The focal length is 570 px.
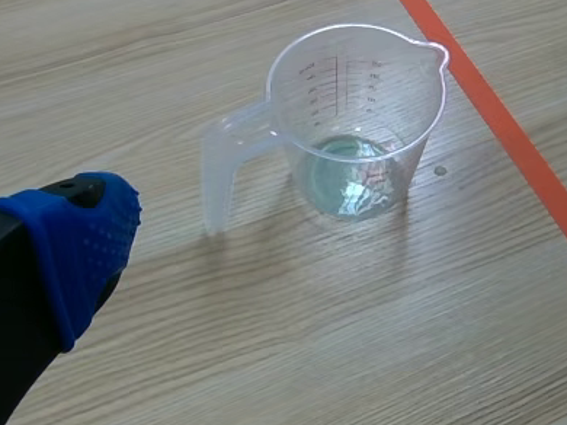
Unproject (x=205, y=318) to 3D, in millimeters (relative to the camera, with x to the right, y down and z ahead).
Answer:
(-43, 58, 327)

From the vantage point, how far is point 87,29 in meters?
0.443

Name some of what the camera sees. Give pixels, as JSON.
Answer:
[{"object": "near-empty clear measuring cup", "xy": [352, 125]}]

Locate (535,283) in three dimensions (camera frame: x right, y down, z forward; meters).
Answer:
(0.147, 0.041, 0.326)

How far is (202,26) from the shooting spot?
1.441 feet

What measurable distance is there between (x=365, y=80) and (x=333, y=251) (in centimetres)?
10.5

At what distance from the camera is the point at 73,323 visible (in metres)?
0.098

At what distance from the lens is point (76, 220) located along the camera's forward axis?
0.307ft

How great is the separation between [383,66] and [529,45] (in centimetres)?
16.3

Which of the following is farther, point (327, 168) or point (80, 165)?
point (80, 165)

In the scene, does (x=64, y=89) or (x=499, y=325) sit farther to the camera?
(x=64, y=89)

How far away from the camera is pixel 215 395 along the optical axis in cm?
30.7

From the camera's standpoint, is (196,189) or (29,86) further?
(29,86)

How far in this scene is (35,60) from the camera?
1.407ft

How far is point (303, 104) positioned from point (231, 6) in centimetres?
15.0

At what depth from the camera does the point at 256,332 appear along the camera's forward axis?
0.322 m

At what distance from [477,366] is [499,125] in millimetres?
166

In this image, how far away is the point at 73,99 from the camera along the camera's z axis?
40.8 cm
